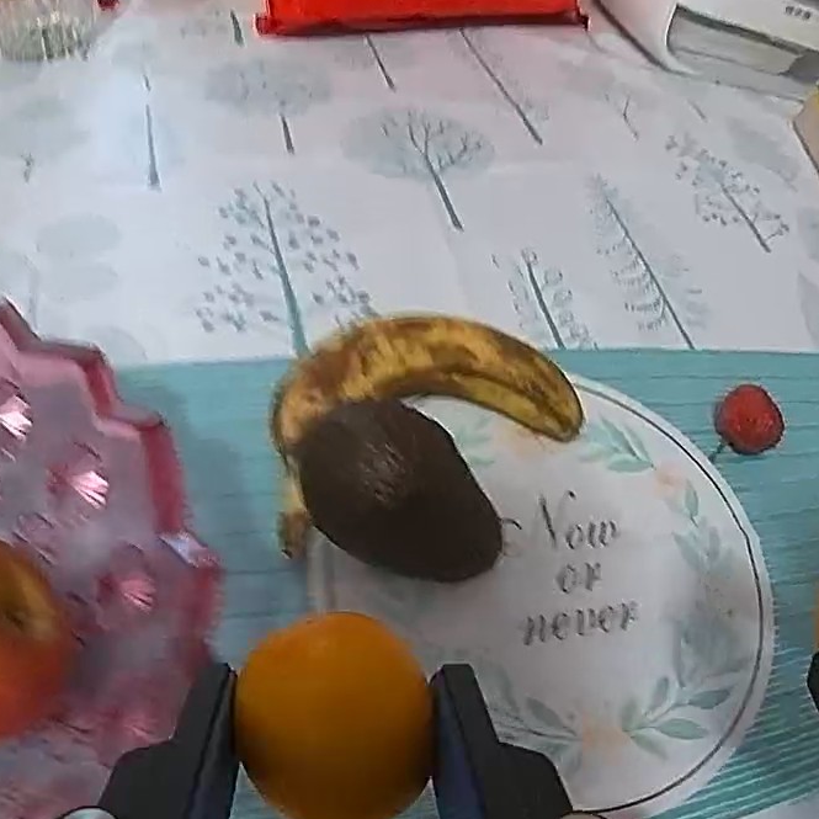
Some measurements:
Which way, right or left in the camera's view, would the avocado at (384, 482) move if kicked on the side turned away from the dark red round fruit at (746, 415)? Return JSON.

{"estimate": "right"}

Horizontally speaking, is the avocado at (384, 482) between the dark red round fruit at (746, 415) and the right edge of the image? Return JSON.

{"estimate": "no"}

